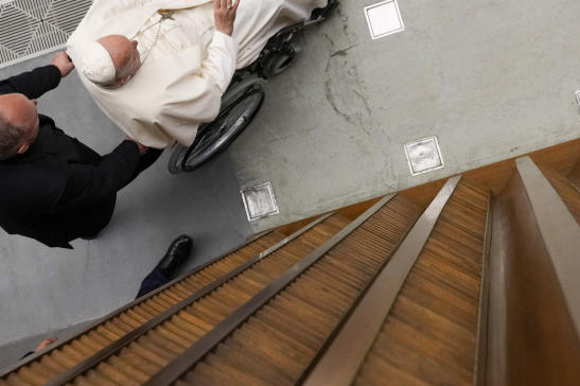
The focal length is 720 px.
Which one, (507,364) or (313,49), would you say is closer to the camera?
(507,364)

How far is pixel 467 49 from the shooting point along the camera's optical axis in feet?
12.2

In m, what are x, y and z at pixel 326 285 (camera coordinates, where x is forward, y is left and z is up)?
(2.29, -0.12, -0.29)

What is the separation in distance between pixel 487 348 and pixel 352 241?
1354mm

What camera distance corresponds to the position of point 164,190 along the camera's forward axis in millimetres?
4074

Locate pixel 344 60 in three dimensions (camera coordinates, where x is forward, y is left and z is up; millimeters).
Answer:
(3858, -290, 702)

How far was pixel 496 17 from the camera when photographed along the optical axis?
12.0 feet

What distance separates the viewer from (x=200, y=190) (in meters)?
4.05

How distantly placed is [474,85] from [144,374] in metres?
2.45

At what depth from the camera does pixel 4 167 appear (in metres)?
2.96

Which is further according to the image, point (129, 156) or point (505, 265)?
point (129, 156)

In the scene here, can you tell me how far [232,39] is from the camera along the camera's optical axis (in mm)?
3188

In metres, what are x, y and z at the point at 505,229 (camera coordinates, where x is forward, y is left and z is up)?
(2.47, -0.75, -0.13)

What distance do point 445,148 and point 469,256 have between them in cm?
155

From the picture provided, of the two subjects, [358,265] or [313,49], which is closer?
[358,265]

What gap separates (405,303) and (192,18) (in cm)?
196

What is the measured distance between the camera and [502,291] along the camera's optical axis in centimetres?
179

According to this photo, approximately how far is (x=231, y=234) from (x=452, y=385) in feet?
9.03

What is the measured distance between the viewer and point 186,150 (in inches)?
143

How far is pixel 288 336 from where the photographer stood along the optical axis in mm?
1891

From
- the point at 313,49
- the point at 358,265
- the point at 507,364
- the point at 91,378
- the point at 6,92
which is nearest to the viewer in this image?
the point at 507,364

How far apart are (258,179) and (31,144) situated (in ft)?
4.32

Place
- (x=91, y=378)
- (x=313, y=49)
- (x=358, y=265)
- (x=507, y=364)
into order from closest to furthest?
(x=507, y=364) < (x=91, y=378) < (x=358, y=265) < (x=313, y=49)
